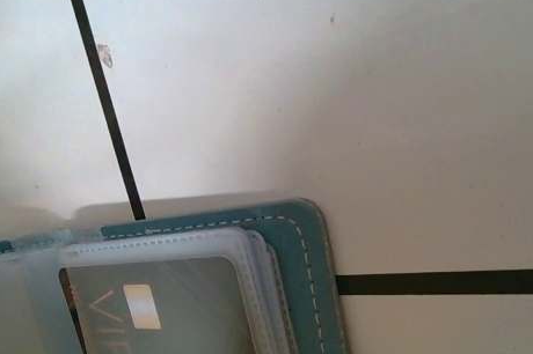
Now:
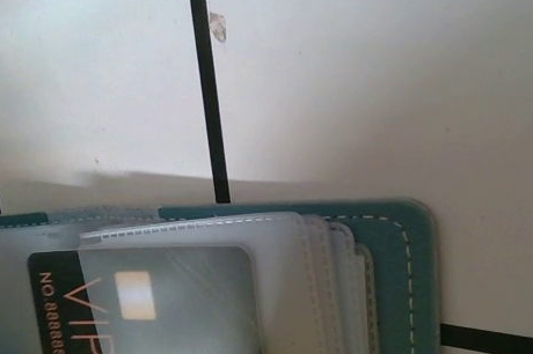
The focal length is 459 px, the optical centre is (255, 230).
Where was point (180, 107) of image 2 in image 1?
[90, 129]
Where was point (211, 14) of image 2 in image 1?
[98, 45]
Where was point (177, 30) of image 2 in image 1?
[76, 63]
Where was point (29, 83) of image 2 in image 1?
out of view
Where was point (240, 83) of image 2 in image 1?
[130, 100]
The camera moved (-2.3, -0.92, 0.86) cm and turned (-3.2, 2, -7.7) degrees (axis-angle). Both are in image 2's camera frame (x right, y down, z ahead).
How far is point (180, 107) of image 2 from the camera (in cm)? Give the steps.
Match in image 1: (90, 129)
Lens distortion: small
Without the rotation = (90, 129) rotated by (3.2, -2, 7.7) degrees = (86, 77)
Shift in x = 86 - 180 = -94 px
Pixels from centre = 86 - 255 = -169 px
Depth = (focal length * move right - pixels from centre * move ahead) / shift = (459 * (-2.3) - (-169) * 0.86) / (-94) = (-1055.7 - (-145.34)) / (-94) = -910.36 / (-94) = 9.7 cm
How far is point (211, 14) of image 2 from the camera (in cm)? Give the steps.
Match in image 1: (98, 45)
Lens distortion: small
Without the rotation = (98, 45) rotated by (3.2, -2, 7.7) degrees = (105, -9)
Shift in x = 105 - 211 = -106 px
Pixels from centre = 105 - 255 = -150 px
Depth = (focal length * move right - pixels from centre * move ahead) / shift = (459 * (-2.3) - (-150) * 0.86) / (-106) = (-1055.7 - (-129)) / (-106) = -926.7 / (-106) = 8.7 cm
